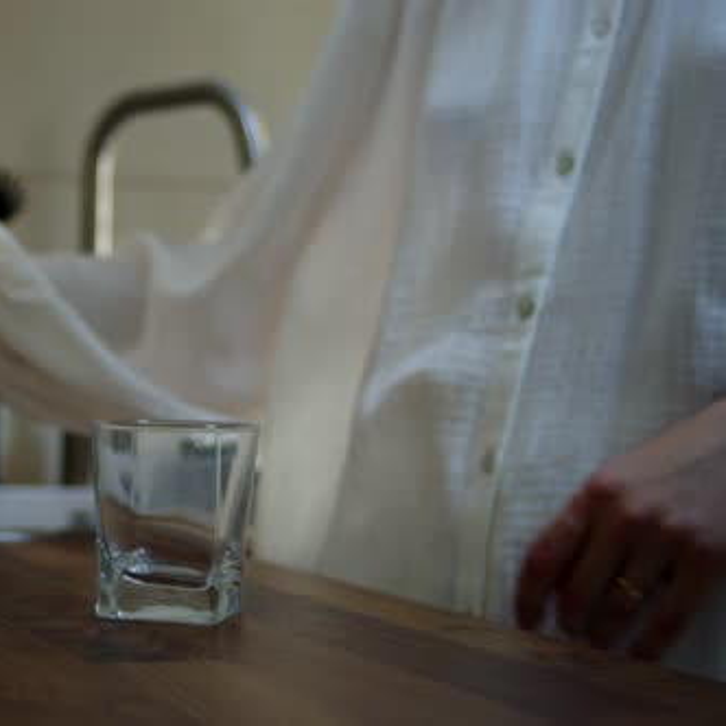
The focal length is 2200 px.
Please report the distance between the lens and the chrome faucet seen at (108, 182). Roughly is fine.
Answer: about 167 centimeters
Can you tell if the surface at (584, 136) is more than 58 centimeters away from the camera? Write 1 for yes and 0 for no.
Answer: 1
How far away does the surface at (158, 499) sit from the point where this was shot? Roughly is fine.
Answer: about 91 centimeters
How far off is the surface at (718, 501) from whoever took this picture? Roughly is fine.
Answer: about 103 centimeters
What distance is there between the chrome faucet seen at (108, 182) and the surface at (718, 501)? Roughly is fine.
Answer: about 72 centimeters
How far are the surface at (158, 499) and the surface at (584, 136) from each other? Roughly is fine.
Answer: about 37 centimeters
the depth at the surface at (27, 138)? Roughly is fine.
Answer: about 164 centimeters
